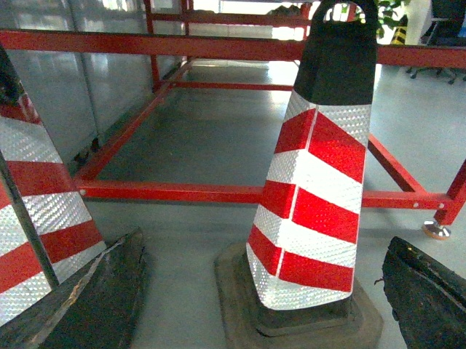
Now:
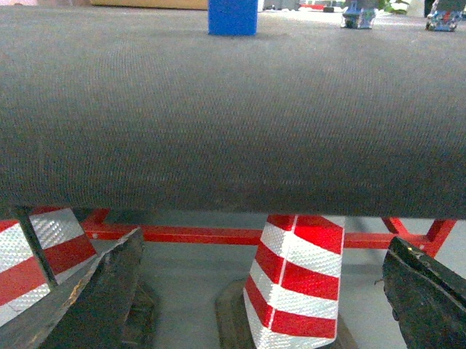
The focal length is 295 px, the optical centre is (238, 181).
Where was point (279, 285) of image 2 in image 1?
[289, 219]
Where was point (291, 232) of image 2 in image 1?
[305, 149]
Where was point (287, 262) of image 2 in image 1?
[299, 190]
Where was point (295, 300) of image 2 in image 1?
[308, 239]
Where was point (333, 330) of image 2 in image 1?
[349, 281]
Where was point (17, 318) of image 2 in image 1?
on the gripper
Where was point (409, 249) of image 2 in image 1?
on the gripper
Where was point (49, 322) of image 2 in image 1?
on the gripper
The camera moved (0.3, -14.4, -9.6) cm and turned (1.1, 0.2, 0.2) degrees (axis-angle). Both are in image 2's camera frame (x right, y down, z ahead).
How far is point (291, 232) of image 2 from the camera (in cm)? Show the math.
Same point in image 1: (305, 149)
Lens distortion: small
Corrected for the turn = (305, 149) rotated by (-1.1, -0.2, -0.2) degrees = (304, 155)
Disparity in y = 155 − 232 = -77 px
Pixels from centre = 155 − 181 = -26 px
Depth = (focal length × move down − pixels from centre × move ahead) ÷ disparity = (295 × (-14.4) − (-26) × (-9.6)) ÷ (-77) = (-4248 − 249.6) ÷ (-77) = -4497.6 ÷ (-77) = 58.4 cm
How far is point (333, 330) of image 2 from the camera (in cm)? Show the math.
Same point in image 1: (349, 281)
Lens distortion: small
Corrected for the turn = (349, 281) rotated by (-1.1, -0.2, -0.2) degrees = (349, 287)
Disparity in y = 287 − 330 = -43 px
Pixels from centre = 287 − 181 = 106 px
Depth = (focal length × move down − pixels from centre × move ahead) ÷ disparity = (295 × (-14.4) − 106 × (-9.6)) ÷ (-43) = (-4248 − (-1017.6)) ÷ (-43) = -3230.4 ÷ (-43) = 75.1 cm
